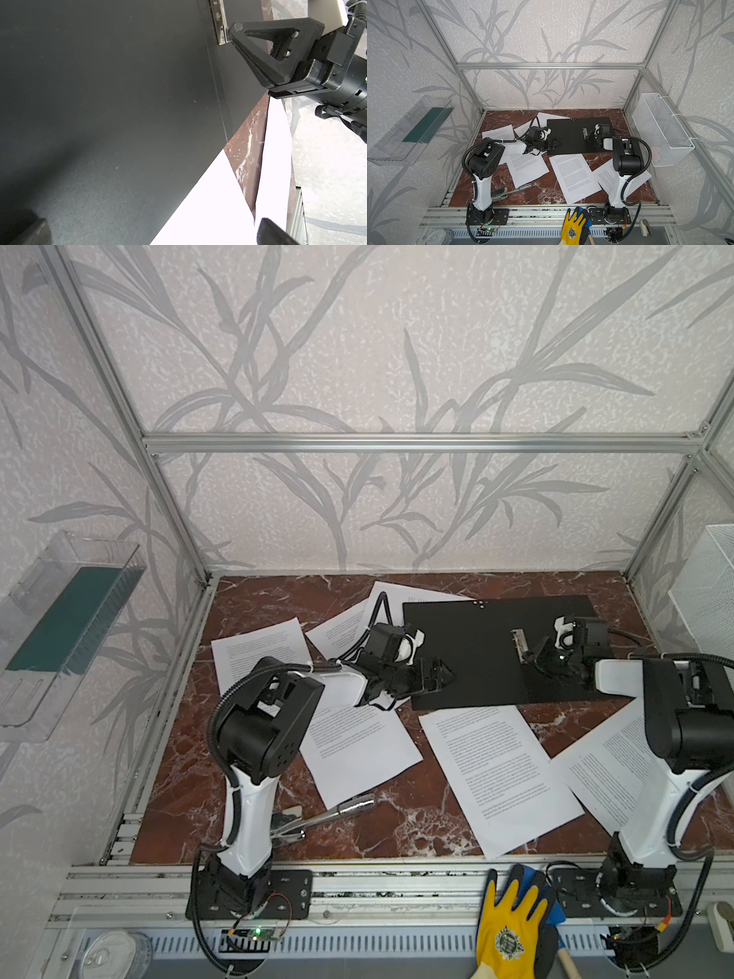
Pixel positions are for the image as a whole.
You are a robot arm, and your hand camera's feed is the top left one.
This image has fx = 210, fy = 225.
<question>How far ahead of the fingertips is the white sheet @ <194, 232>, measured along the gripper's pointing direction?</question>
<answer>6.2 centimeters</answer>
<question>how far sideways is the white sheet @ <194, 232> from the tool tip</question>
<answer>3.9 centimeters right</answer>
